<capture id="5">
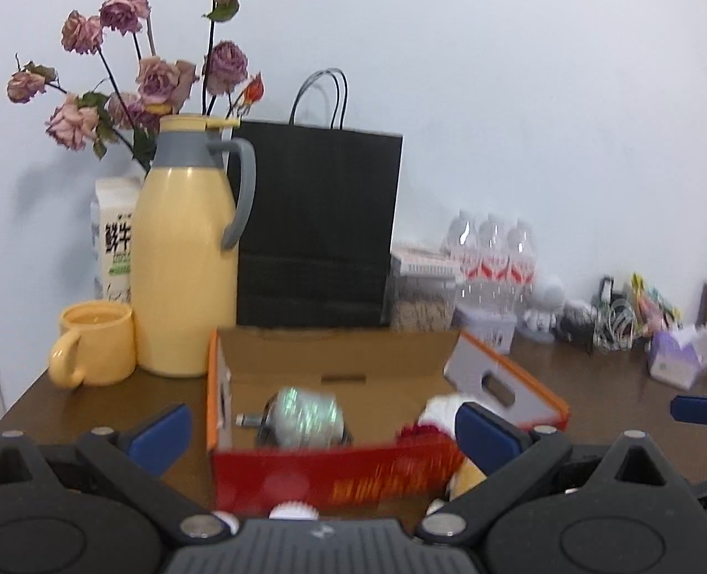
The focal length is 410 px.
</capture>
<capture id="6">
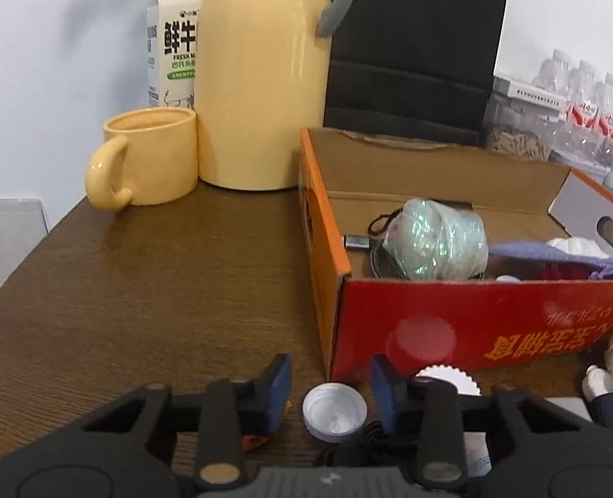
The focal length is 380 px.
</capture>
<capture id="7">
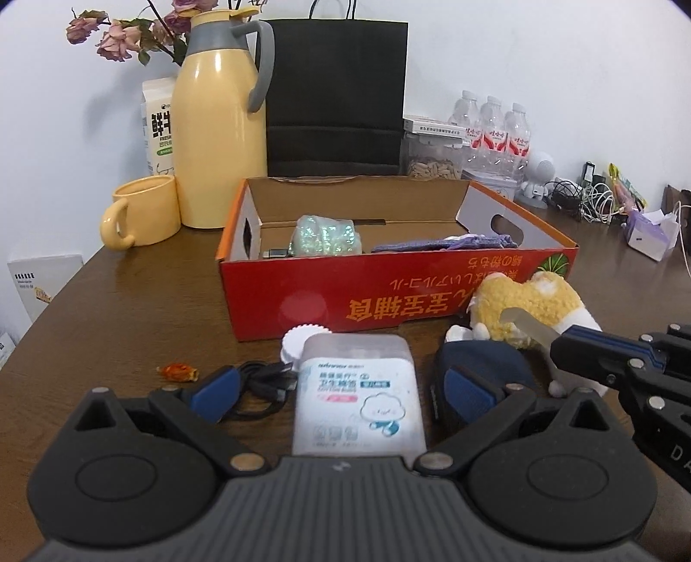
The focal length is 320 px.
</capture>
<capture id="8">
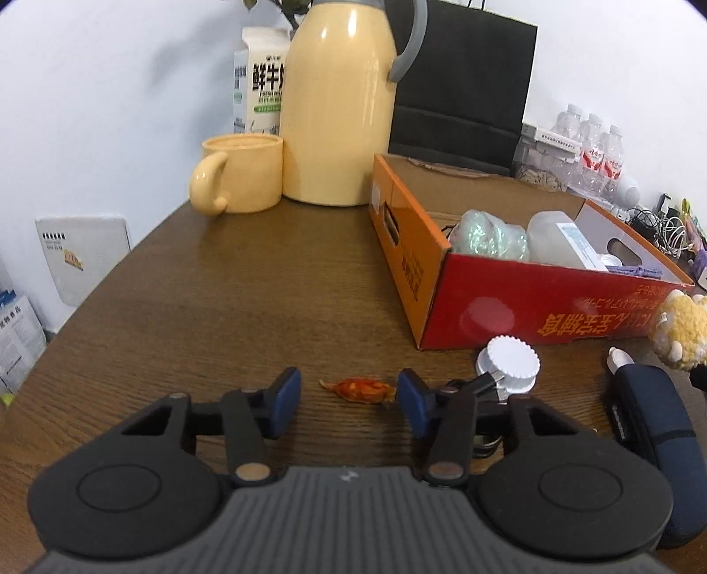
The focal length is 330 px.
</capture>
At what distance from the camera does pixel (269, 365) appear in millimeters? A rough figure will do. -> Pixel (269, 365) is at a depth of 183 millimetres.
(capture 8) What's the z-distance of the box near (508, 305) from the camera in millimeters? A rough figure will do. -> The range from the camera to the box near (508, 305) is 183 millimetres.
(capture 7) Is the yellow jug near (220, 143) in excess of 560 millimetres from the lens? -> no
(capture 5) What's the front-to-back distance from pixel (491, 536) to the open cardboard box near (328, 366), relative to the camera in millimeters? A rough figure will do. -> Seen from the camera, the open cardboard box near (328, 366) lies further off than pixel (491, 536) by about 460 millimetres.
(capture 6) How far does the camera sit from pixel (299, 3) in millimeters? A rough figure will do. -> The depth of pixel (299, 3) is 293 millimetres.
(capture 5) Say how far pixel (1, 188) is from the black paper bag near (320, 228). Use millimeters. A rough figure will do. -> In the real scene, pixel (1, 188) and the black paper bag near (320, 228) are separated by 657 millimetres, point to point.
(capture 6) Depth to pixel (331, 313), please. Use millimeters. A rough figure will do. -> Relative to the camera, pixel (331, 313) sits at a depth of 170 millimetres.
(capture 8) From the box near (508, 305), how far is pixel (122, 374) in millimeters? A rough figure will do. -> Going straight from the box near (508, 305) to pixel (122, 374) covers 236 millimetres.
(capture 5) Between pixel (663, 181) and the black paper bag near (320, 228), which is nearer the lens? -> Comparing the black paper bag near (320, 228) with pixel (663, 181), the nearer to the camera is the black paper bag near (320, 228).
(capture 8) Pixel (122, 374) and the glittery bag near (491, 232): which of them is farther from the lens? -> Seen from the camera, of pixel (122, 374) and the glittery bag near (491, 232) the further one is the glittery bag near (491, 232).
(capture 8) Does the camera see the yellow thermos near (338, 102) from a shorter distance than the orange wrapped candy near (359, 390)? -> no
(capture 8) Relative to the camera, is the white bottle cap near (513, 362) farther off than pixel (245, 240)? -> no
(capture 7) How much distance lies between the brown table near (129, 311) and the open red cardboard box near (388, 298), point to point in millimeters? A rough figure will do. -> The open red cardboard box near (388, 298) lies at a distance from the brown table near (129, 311) of about 243 millimetres.
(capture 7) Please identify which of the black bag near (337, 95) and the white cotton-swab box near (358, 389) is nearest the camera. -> Looking at the black bag near (337, 95) and the white cotton-swab box near (358, 389), the camera sits closer to the white cotton-swab box.
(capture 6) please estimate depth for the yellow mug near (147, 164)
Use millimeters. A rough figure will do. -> The z-distance from the camera to the yellow mug near (147, 164) is 325 millimetres.
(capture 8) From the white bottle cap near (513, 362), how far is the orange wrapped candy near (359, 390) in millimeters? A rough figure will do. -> A straight line from the white bottle cap near (513, 362) to the orange wrapped candy near (359, 390) would be 95 millimetres long.
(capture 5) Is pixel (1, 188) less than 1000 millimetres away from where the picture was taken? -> yes
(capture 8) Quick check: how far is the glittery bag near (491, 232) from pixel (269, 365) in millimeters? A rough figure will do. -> The glittery bag near (491, 232) and pixel (269, 365) are 189 millimetres apart.
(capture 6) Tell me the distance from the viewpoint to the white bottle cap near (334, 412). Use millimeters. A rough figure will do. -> Relative to the camera, the white bottle cap near (334, 412) sits at a depth of 164 millimetres.
